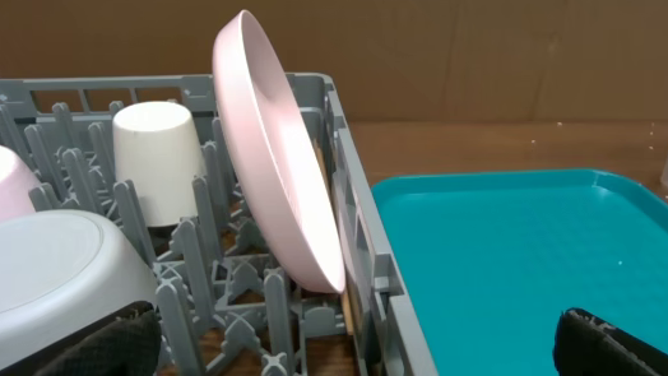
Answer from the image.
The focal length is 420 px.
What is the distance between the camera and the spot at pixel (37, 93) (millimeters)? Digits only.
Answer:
462
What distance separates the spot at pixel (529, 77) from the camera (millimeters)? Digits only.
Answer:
583
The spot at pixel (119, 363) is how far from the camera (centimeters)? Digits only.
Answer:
8.3
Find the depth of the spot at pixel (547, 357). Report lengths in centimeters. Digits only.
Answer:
27.0
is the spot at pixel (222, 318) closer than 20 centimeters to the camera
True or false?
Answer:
false
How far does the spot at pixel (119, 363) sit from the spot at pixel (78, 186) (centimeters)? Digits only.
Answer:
30.7
